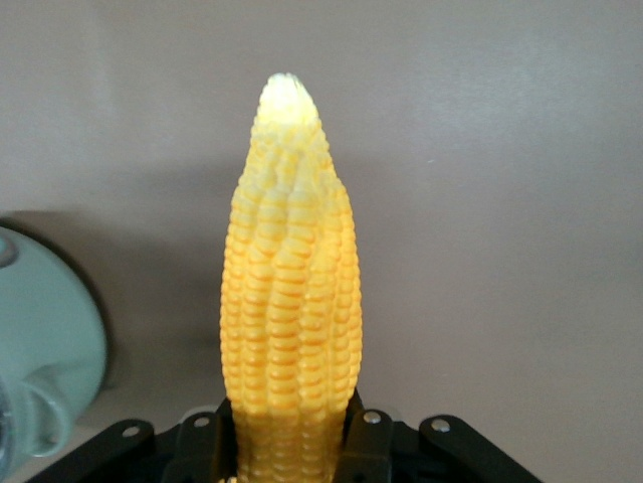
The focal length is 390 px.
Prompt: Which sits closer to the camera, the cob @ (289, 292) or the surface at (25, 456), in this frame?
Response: The cob @ (289, 292), by the look of it.

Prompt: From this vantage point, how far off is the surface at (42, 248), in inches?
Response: Approximately 15.2 inches.

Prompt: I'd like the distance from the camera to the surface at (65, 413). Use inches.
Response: 12.9 inches.

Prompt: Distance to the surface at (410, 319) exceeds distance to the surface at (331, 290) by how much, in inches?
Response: My estimate is 10.8 inches.

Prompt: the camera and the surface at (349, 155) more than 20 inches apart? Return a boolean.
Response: false

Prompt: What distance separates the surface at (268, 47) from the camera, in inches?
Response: Looks like 13.0 inches.

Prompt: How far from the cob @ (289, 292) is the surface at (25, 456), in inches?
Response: approx 14.3 inches

